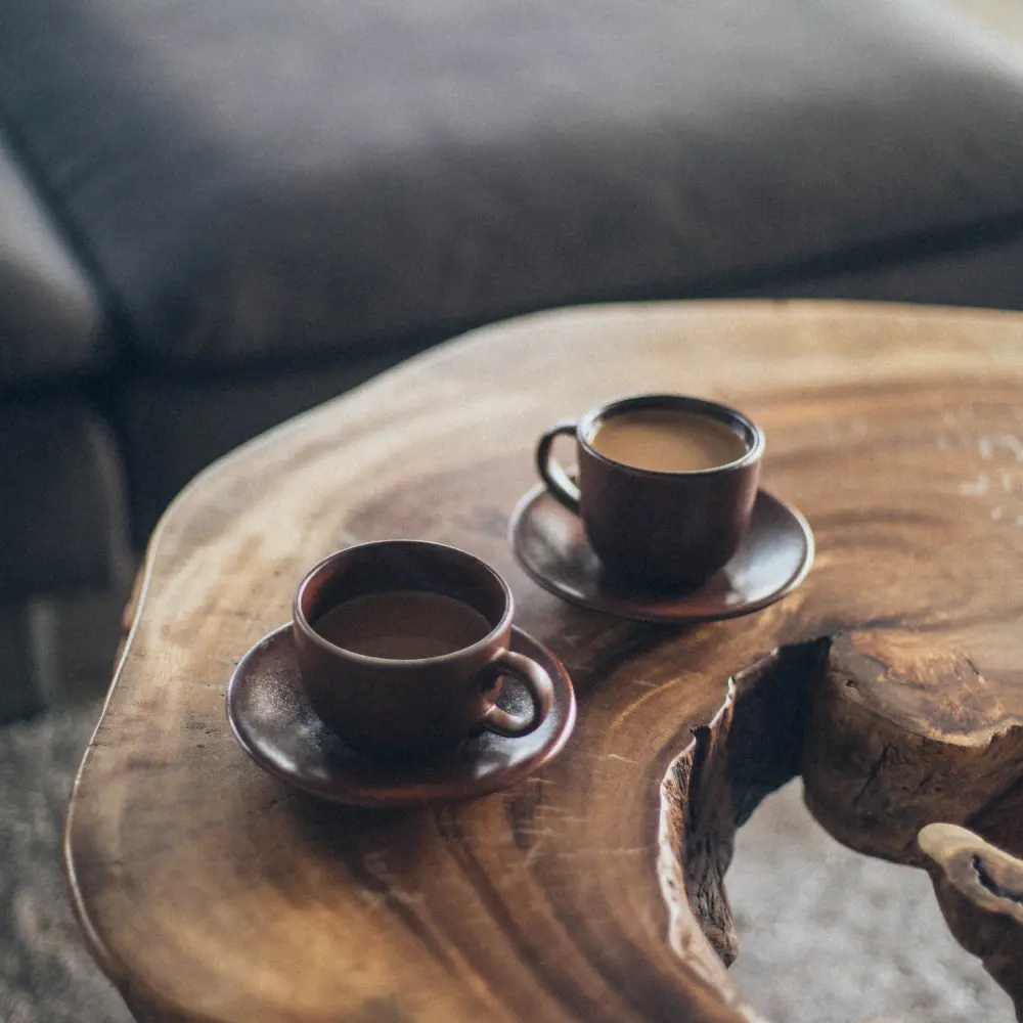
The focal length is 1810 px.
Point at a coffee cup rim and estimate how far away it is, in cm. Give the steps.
Location: (388, 660)
Edge pixels: (292, 605), (513, 605)
Size in the image = 513 − 292 = 221 px
Physical size ≈ 8.9 cm
Distance = focal length × physical size ÷ size in the image = 1810 × 8.9 ÷ 221 = 72.9 cm
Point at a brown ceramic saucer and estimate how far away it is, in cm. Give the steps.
Location: (371, 781)
Edge pixels: (230, 722), (559, 750)
Size in the image = √((559 − 230)² + (750 − 722)²) = 330 px
Physical size ≈ 13.4 cm
Distance = focal length × physical size ÷ size in the image = 1810 × 13.4 ÷ 330 = 73.5 cm
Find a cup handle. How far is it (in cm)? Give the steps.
Location: (556, 466)
Edge pixels: (550, 428), (574, 514)
Size in the image = √((574 − 550)² + (514 − 428)²) = 89 px
Physical size ≈ 4.5 cm
Distance = focal length × physical size ÷ size in the image = 1810 × 4.5 ÷ 89 = 91.5 cm
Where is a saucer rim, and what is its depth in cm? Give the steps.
Location: (408, 785)
Edge pixels: (233, 732), (552, 757)
Size in the image = √((552 − 233)² + (757 − 732)²) = 320 px
Physical size ≈ 12.7 cm
Distance = focal length × physical size ÷ size in the image = 1810 × 12.7 ÷ 320 = 71.8 cm
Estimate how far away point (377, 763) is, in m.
0.730
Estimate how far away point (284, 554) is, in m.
0.893
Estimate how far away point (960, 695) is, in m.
0.822
